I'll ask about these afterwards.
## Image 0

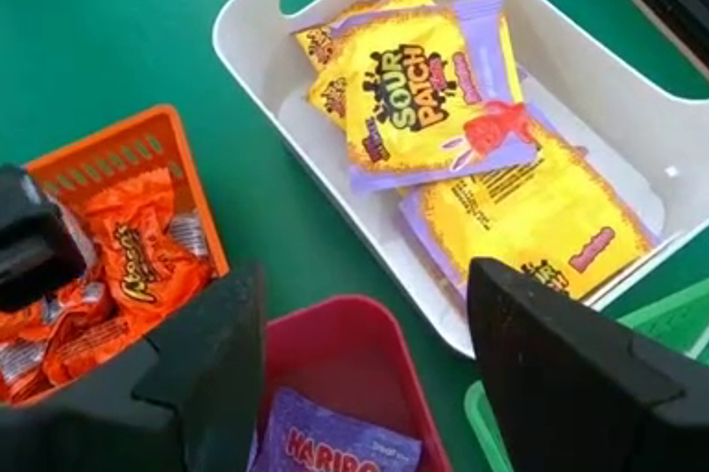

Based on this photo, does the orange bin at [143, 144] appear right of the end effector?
No

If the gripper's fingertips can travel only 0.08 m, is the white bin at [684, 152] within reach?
No

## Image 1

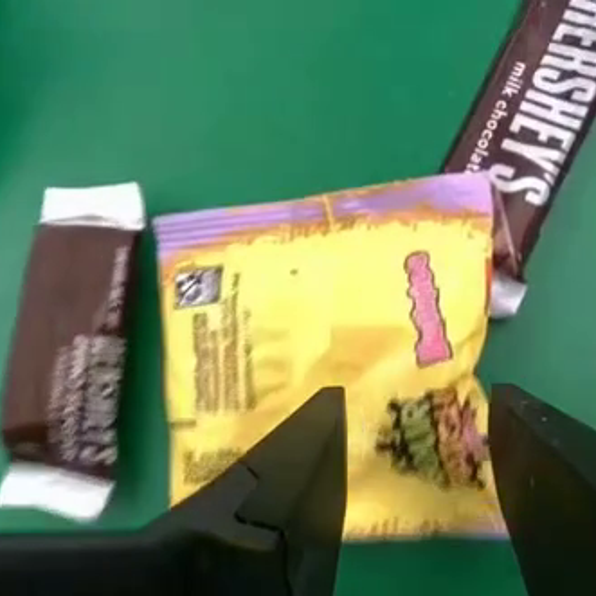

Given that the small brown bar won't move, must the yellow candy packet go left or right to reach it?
Left

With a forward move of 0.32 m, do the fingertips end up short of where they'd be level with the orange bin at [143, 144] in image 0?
No

